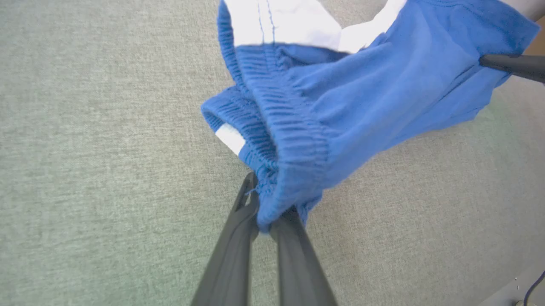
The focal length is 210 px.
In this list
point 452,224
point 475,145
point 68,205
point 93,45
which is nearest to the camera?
point 68,205

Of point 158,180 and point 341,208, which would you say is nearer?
point 158,180

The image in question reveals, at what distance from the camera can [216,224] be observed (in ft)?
0.406

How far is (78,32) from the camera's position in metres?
0.138

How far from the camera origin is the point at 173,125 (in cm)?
13.3

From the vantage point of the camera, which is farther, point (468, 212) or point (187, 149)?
point (468, 212)

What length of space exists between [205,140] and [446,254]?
8.23 inches

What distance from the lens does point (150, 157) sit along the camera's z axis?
0.404 feet

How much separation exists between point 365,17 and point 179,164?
25.3 centimetres

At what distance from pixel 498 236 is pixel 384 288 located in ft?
0.491

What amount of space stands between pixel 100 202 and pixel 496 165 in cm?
35.6

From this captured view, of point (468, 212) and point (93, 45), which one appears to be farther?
point (468, 212)

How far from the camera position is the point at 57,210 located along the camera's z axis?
0.104 m

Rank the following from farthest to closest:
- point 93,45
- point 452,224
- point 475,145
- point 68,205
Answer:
point 475,145
point 452,224
point 93,45
point 68,205

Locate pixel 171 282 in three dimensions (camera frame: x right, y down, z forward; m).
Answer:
(-0.054, 0.065, 0.111)

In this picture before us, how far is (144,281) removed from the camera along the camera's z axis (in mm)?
108

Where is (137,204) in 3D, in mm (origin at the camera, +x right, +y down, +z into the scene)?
(-75, 23, 115)

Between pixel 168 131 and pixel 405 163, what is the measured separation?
188 millimetres

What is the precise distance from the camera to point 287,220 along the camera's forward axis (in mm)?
77

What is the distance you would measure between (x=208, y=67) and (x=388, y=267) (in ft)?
0.645

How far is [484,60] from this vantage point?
0.638 ft

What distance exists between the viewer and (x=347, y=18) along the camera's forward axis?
219mm

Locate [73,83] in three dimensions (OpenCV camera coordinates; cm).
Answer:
(-12.4, -5.1, 12.5)
